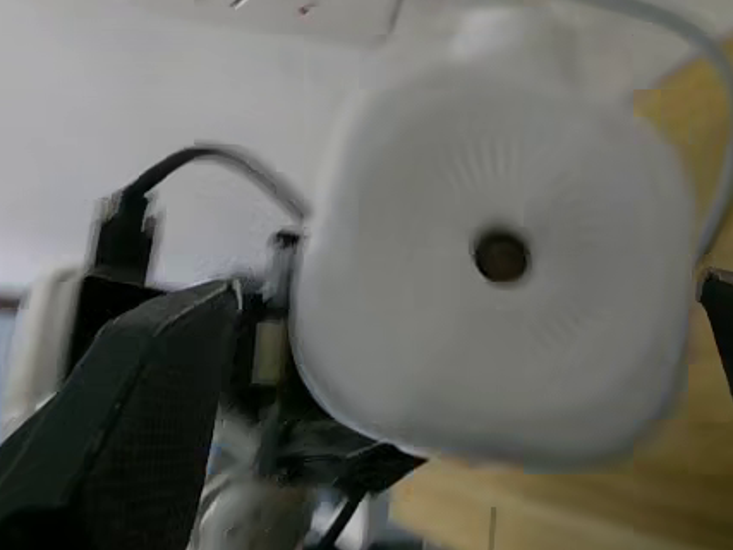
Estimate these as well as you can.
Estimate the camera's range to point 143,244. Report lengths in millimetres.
It's roughly 222 millimetres from the lens.
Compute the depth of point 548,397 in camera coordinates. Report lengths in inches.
The depth is 3.6 inches.
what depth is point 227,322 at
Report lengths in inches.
Roughly 3.9 inches.
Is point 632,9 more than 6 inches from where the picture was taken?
yes
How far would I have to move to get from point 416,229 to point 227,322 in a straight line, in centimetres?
3.0 centimetres or so.
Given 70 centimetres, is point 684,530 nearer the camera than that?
yes
